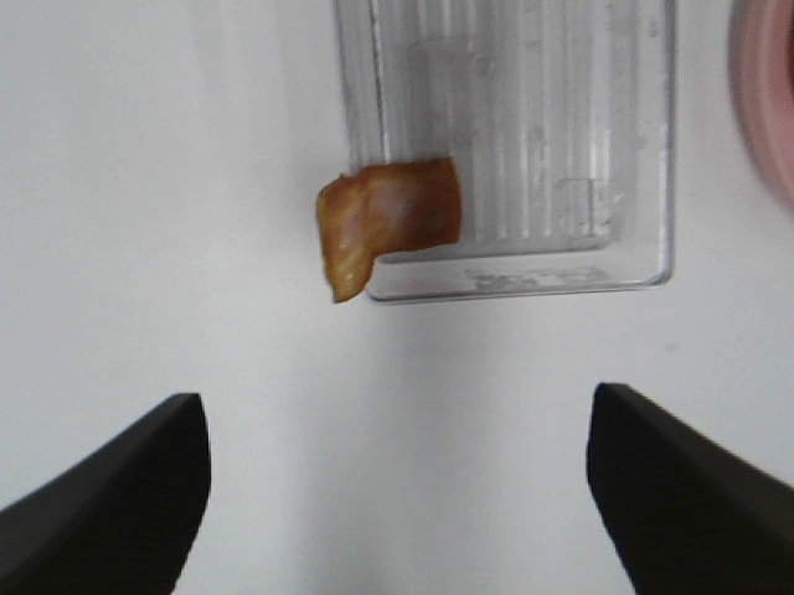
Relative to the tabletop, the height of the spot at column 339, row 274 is 8.7 cm.
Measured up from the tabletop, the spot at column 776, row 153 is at 1.7 cm.
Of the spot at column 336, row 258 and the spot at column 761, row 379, the spot at column 336, row 258 is higher.
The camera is 29.6 cm above the tabletop.
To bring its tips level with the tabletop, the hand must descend 18.5 cm.
